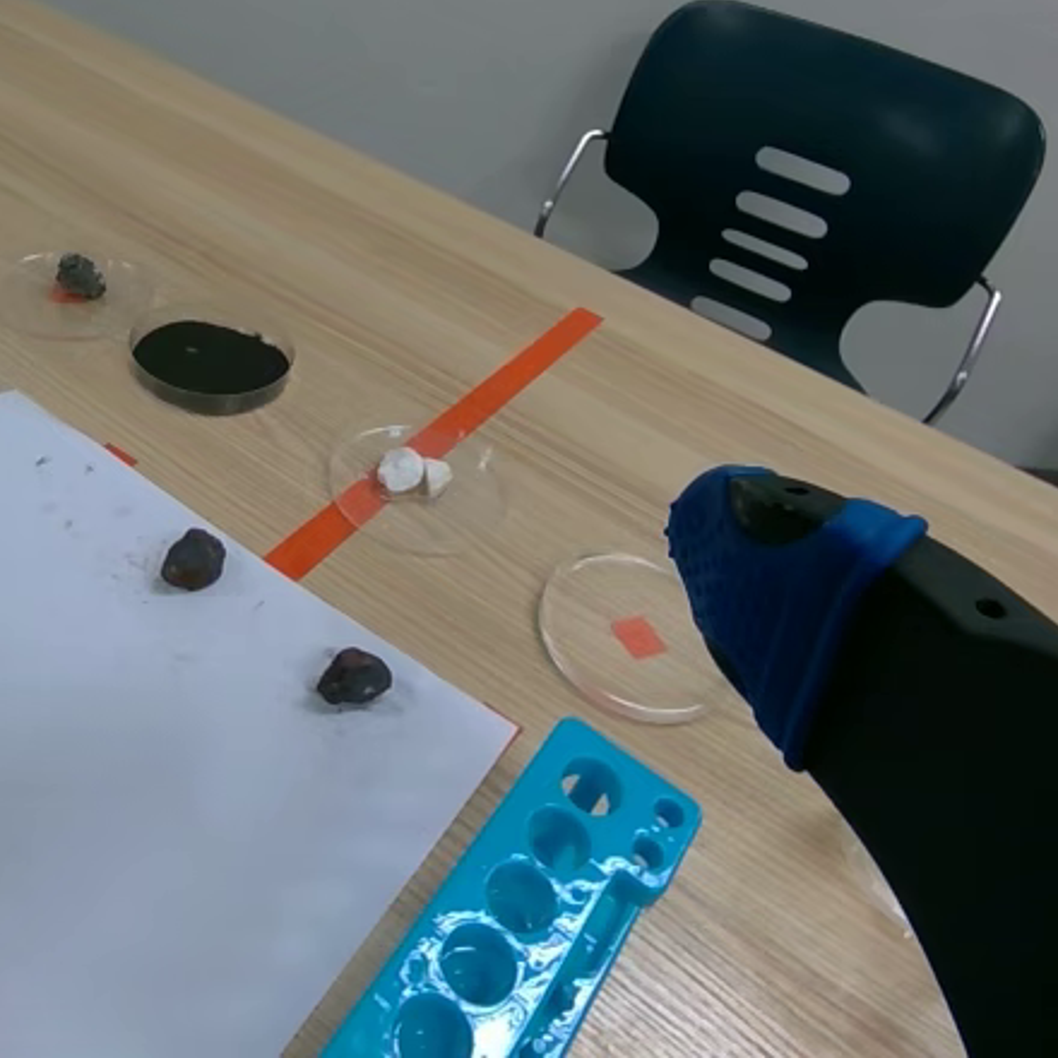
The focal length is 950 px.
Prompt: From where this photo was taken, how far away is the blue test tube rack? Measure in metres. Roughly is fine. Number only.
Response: 0.24

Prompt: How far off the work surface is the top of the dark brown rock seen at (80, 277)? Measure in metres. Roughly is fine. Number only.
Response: 0.02

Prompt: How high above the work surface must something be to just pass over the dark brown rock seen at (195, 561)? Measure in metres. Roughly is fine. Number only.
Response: 0.02

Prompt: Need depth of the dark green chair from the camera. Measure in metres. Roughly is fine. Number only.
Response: 1.12

